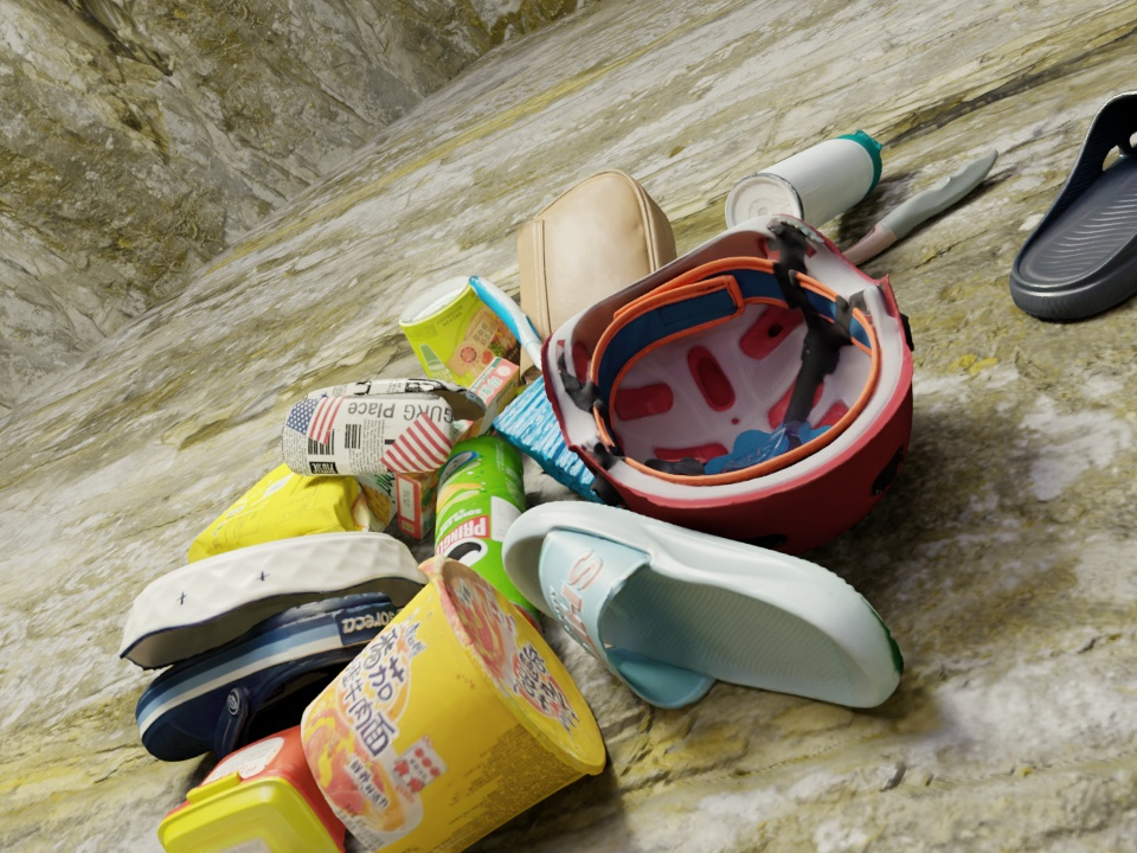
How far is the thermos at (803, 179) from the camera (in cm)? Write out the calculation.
Edge pixels: (725, 223), (881, 148)
Actual span parallel to the image plane: about 15.1 cm
Span in the image = sqrt((881 - 725)^2 + (223 - 148)^2) = 173 px
Focal length: about 1090 px
Distance = focal length * actual span / span in the image = 1090 * 15.1 / 173 = 95.1 cm
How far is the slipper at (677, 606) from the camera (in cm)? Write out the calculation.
Edge pixels: (503, 563), (903, 672)
Actual span parallel to the image plane: about 21.7 cm
Span in the image = sqrt((903 - 503)^2 + (672 - 563)^2) = 415 px
Distance = focal length * actual span / span in the image = 1090 * 21.7 / 415 = 57.0 cm
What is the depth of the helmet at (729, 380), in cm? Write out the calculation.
Edge pixels: (543, 373), (913, 373)
Actual span parallel to the image plane: about 22.4 cm
Span in the image = 913 - 543 = 370 px
Distance = focal length * actual span / span in the image = 1090 * 22.4 / 370 = 66.0 cm
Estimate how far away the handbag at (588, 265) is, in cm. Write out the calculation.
Edge pixels: (520, 304), (665, 213)
Actual span parallel to the image plane: about 15.0 cm
Span in the image = sqrt((665 - 520)^2 + (304 - 213)^2) = 171 px
Distance = focal length * actual span / span in the image = 1090 * 15.0 / 171 = 95.6 cm
